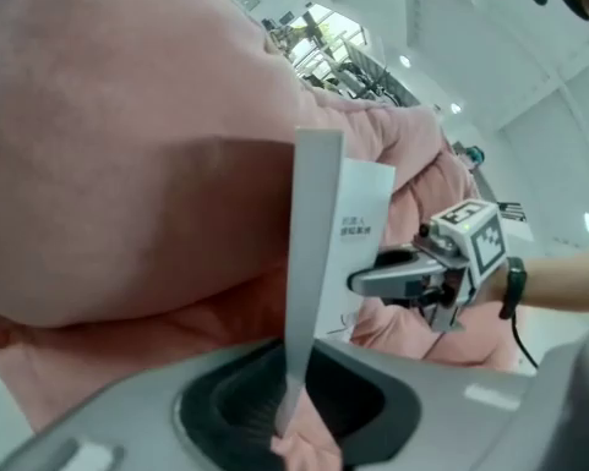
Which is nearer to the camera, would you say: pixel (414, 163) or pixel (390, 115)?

Pixel (390, 115).

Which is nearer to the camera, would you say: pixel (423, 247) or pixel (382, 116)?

Pixel (423, 247).

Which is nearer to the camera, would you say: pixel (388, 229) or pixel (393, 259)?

Pixel (393, 259).

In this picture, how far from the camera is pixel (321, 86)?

Approximately 2.098 metres.

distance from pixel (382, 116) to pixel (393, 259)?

Approximately 0.231 metres.

